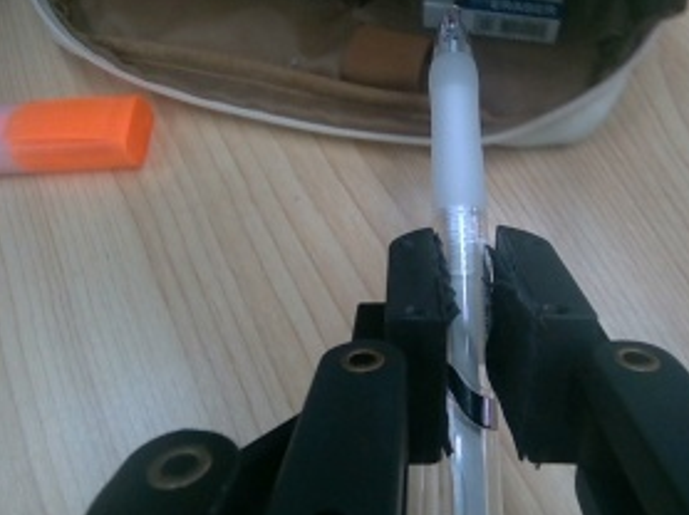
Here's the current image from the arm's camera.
| the translucent orange cap tip-to-tip length | 4.4 cm |
| viewer distance to the translucent orange cap | 16.9 cm |
| the translucent orange cap breadth | 2.2 cm |
